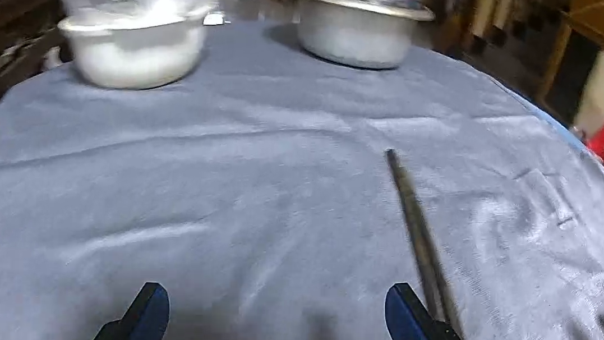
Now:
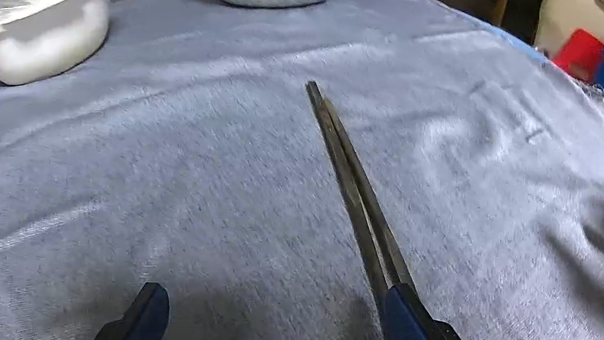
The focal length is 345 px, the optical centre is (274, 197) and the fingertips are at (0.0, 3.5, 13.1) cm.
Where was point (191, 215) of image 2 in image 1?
[292, 251]
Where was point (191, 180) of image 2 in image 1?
[291, 220]
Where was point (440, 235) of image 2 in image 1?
[483, 296]
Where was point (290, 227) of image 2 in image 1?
[373, 273]
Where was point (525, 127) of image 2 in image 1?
[559, 214]
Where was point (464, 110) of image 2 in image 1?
[511, 193]
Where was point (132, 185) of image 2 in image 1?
[238, 214]
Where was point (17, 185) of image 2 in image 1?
[115, 188]
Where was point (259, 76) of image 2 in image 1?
[346, 135]
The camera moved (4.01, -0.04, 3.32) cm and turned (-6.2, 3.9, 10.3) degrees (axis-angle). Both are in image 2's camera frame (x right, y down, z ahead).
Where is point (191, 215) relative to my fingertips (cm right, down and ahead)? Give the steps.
Match in image 1: (292, 251)
Lens distortion: small
Corrected for the turn = (292, 251) rotated by (6.2, -3.9, -10.3) degrees = (274, 211)
Parallax in x = 274 - 191 = 83 px
Pixels from centre = 274 - 274 = 0 px
Depth = (focal length * move right - pixels from centre * move ahead) / parallax = (345 * 4.01 - 0 * 3.32) / 83 = (1383.45 - 0) / 83 = 1383.45 / 83 = 16.7 cm
Right of the camera = (x - centre x) * depth / focal length = (191 - 274) * 16.7 / 345 = -4.0 cm
Down from the camera = (y - centre y) * depth / focal length = (215 - 197) * 16.7 / 345 = 0.9 cm
From the fingertips = (right, down, depth) - fingertips = (-4.0, 0.9, 16.7) - (0.0, 3.5, 13.1) = (-4.0, -2.6, 3.6) cm
Between the fingers? no
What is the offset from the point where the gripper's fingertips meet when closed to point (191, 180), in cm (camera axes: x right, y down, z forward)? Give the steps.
Match in image 1: (291, 220)
Lens distortion: small
Corrected for the turn = (291, 220) rotated by (6.2, -3.9, -10.3) degrees = (268, 182)
Parallax in x = 268 - 191 = 77 px
Pixels from centre = 268 - 274 = -6 px
Depth = (focal length * move right - pixels from centre * move ahead) / parallax = (345 * 4.01 - (-6) * 3.32) / 77 = (1383.45 - (-19.92)) / 77 = 1403.37 / 77 = 18.2 cm
Right of the camera = (x - centre x) * depth / focal length = (191 - 274) * 18.2 / 345 = -4.4 cm
Down from the camera = (y - centre y) * depth / focal length = (180 - 197) * 18.2 / 345 = -0.9 cm
From the fingertips = (right, down, depth) - fingertips = (-4.4, -0.9, 18.2) - (0.0, 3.5, 13.1) = (-4.4, -4.4, 5.1) cm
Between the fingers? no
